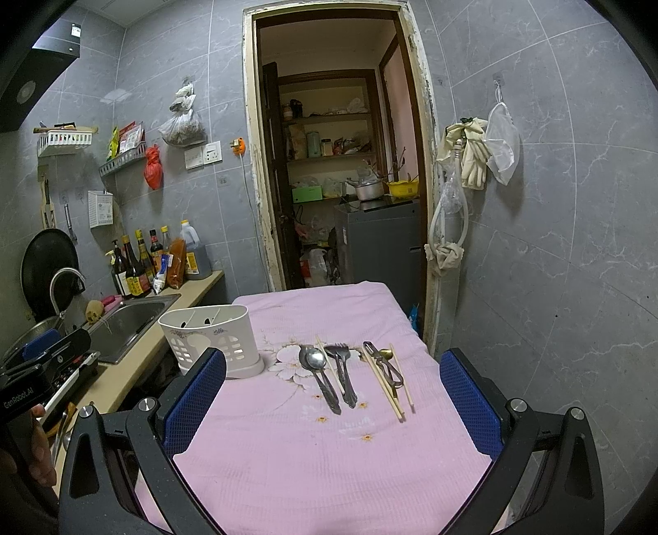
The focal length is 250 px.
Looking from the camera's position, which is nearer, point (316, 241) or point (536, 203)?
point (536, 203)

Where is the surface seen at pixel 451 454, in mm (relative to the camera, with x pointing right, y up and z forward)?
(156, -229, 241)

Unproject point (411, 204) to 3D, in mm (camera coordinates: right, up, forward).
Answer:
(466, 422, 1365)

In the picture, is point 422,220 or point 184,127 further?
point 422,220

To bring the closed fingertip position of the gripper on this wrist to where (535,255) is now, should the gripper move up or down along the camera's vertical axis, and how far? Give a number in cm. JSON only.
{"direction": "up", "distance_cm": 10.1}

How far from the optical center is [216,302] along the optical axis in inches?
43.41

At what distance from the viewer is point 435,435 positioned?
27.7 centimetres

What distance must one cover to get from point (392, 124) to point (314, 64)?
92.6 cm

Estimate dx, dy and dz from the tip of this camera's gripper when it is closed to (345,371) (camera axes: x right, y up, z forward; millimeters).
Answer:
(24, -129, 297)

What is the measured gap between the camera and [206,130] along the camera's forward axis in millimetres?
820

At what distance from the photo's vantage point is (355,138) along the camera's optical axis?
205.0 cm

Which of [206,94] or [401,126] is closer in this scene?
[206,94]

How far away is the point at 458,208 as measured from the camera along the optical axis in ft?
2.736

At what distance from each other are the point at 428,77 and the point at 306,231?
161.3cm

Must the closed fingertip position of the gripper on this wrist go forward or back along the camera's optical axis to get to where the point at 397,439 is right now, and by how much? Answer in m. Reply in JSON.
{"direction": "forward", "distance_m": 0.154}

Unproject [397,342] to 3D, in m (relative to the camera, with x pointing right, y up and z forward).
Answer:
(0.137, -0.131, 0.496)

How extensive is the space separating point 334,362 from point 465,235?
783 millimetres

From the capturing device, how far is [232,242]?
1.008 m

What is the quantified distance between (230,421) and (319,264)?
171.1 cm

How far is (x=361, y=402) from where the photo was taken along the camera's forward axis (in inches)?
14.09

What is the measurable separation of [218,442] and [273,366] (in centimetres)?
19.9

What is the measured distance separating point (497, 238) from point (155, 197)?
1410 millimetres

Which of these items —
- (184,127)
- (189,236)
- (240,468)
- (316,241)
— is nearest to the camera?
(240,468)

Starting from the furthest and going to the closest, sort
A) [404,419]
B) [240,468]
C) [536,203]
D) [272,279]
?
[272,279] → [536,203] → [404,419] → [240,468]

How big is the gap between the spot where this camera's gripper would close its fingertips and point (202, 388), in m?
0.070

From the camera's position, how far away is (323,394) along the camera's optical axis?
38.1 cm

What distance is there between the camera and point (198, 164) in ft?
2.849
